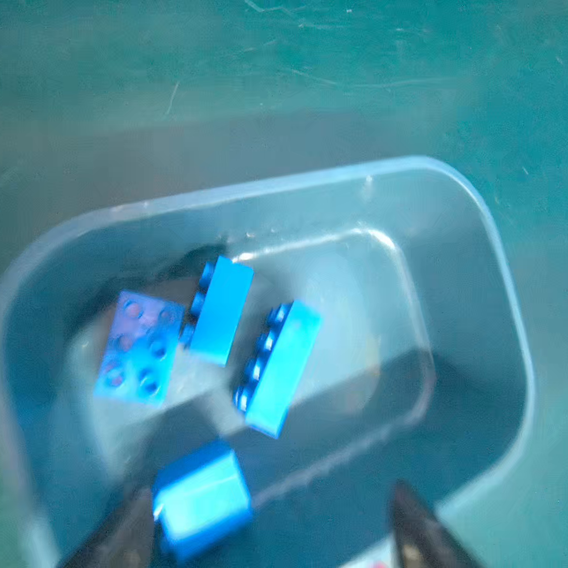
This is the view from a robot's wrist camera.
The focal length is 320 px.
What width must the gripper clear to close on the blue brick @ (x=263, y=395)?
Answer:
About 0.027 m.
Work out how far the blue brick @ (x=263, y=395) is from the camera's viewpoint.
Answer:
About 0.162 m.
